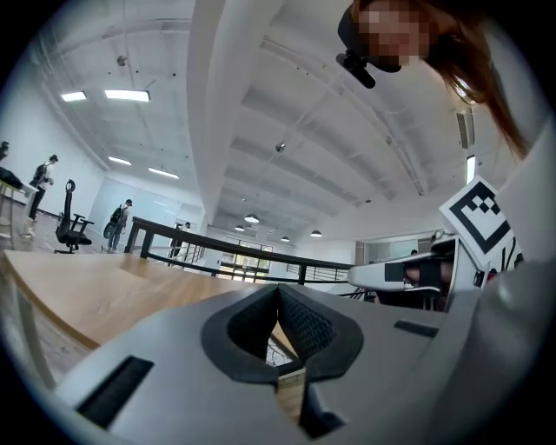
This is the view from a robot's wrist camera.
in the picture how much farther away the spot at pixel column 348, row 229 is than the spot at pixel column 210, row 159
12 ft, approximately.
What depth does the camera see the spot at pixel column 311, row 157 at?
The depth is 12 ft.
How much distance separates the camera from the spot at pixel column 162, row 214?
About 14 ft from the camera.
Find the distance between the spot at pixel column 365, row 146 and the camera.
The camera is 9 ft from the spot at pixel column 365, row 146.
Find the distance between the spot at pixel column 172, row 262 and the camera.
The depth is 3 ft.
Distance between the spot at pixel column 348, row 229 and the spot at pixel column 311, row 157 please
They're about 13 ft apart.
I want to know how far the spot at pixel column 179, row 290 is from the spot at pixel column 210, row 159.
I get 8 ft.
